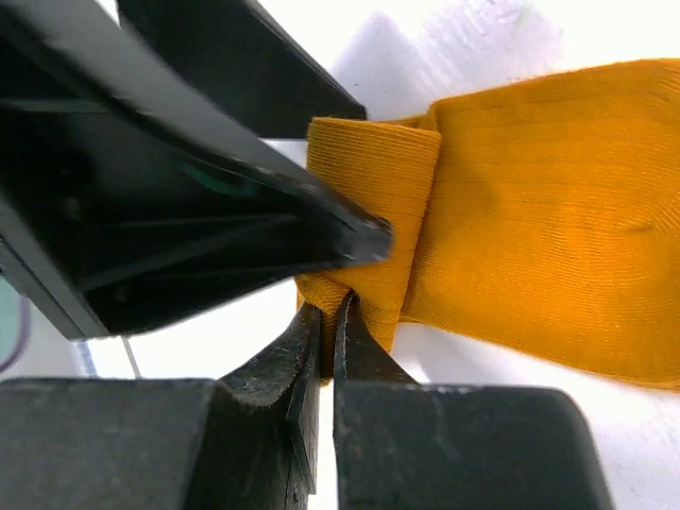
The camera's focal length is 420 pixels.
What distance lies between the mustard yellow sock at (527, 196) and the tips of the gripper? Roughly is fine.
0.07 meters
